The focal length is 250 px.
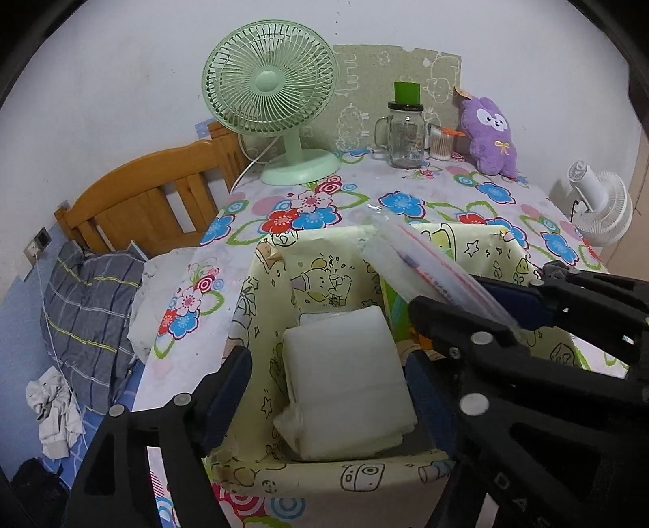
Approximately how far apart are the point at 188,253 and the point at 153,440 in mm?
503

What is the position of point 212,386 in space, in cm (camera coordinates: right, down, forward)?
(-4.2, 3.7, 7.9)

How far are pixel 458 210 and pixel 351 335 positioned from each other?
0.317 m

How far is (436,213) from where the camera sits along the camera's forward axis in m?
0.345

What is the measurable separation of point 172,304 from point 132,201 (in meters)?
0.613

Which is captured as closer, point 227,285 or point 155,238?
point 227,285

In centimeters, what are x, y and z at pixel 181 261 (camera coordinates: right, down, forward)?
(-31.0, -4.9, 46.8)

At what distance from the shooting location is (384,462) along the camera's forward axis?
3.26 inches

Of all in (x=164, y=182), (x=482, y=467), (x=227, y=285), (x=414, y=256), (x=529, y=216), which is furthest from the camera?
(x=164, y=182)

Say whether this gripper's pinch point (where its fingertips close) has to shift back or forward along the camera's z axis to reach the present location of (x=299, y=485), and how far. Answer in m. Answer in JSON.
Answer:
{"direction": "back", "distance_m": 0.060}

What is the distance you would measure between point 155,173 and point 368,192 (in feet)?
1.977

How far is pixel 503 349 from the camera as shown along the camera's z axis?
60mm

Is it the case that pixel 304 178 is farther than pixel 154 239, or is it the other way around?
pixel 154 239

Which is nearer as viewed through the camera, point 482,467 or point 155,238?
point 482,467

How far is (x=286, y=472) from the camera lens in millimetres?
77

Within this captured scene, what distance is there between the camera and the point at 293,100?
30.9 cm

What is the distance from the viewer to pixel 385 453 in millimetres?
116

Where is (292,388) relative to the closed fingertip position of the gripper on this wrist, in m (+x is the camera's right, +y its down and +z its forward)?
(-0.020, 0.024, 0.002)

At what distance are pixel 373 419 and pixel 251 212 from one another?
381 mm

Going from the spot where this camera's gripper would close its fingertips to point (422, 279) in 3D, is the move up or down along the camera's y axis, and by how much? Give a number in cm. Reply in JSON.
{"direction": "up", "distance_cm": 3.7}

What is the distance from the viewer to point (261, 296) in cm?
15.4

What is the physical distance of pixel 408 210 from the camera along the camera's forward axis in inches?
13.96

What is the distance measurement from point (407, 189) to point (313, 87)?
0.239 metres

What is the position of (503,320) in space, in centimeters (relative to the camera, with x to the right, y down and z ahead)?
(7.8, 1.6, 8.9)

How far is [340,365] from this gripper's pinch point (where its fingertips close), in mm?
15

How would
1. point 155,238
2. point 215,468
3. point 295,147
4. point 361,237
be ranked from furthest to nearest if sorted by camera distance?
point 155,238, point 295,147, point 361,237, point 215,468

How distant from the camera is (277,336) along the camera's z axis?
171mm
